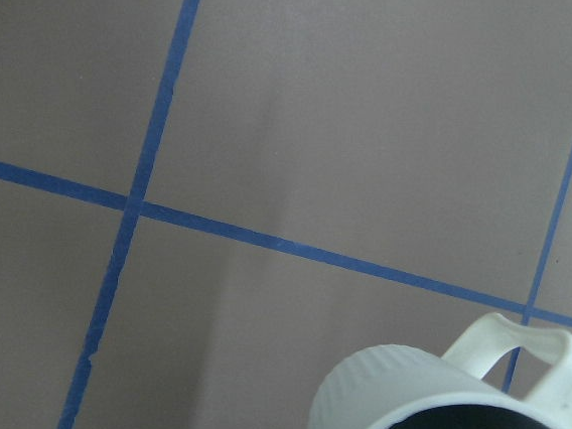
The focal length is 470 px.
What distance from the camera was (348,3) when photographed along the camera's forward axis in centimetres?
34.9

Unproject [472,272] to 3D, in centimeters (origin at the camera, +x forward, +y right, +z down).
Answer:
(43.0, 17.1, 5.3)

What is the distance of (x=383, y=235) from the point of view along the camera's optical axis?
0.385 m

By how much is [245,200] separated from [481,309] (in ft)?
0.843

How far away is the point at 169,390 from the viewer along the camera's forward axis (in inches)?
12.90

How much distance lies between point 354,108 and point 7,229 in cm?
25.1

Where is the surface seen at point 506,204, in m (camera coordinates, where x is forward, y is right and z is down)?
(0.437, 0.205, -0.009)

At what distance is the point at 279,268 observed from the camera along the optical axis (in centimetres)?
35.1

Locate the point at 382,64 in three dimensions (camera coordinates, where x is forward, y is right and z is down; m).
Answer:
(0.367, 0.075, -0.117)

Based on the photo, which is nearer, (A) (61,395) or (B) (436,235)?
(A) (61,395)

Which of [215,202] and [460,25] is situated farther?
[460,25]

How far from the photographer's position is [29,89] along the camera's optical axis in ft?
0.897

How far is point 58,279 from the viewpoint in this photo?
291mm

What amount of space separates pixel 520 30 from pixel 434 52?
3.95 inches

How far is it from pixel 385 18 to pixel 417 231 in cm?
17.4

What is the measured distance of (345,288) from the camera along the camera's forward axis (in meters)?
0.377

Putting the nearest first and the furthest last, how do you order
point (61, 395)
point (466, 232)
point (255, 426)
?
point (61, 395) → point (255, 426) → point (466, 232)

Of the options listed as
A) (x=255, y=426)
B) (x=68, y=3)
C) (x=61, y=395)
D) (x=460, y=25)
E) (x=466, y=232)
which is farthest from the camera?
(x=466, y=232)

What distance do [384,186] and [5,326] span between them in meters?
0.283

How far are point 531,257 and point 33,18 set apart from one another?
0.457 m

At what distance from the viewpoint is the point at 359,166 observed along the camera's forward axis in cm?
36.9

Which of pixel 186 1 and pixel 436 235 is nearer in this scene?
pixel 186 1

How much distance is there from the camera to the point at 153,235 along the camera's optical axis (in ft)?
1.021
